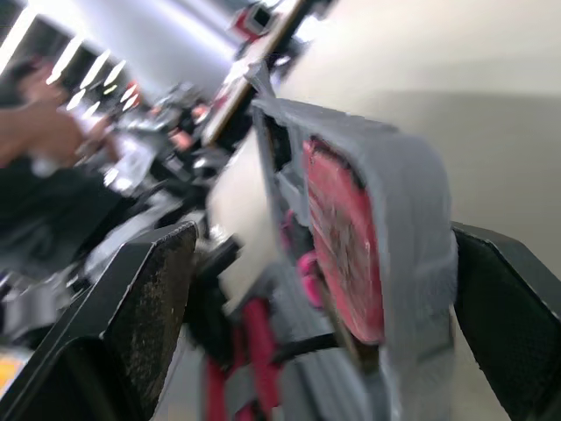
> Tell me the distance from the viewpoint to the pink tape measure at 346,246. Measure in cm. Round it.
The z-distance from the camera to the pink tape measure at 346,246 is 8 centimeters.
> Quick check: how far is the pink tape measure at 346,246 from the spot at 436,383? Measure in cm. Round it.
Straight-line distance, the pink tape measure at 346,246 to the spot at 436,383: 4 centimeters.
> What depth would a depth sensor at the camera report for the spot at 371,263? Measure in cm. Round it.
Along the camera's viewing axis, the spot at 371,263 is 7 centimeters out.
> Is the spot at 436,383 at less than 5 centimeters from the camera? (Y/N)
N
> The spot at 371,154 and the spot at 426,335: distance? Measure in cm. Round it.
distance from the spot at 371,154 to the spot at 426,335 is roughly 4 centimeters
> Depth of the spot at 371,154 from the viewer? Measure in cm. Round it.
The camera sees the spot at 371,154 at a depth of 7 centimeters.
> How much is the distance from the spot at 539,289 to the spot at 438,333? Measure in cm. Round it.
Taking depth into account, the spot at 539,289 and the spot at 438,333 are 2 centimeters apart.
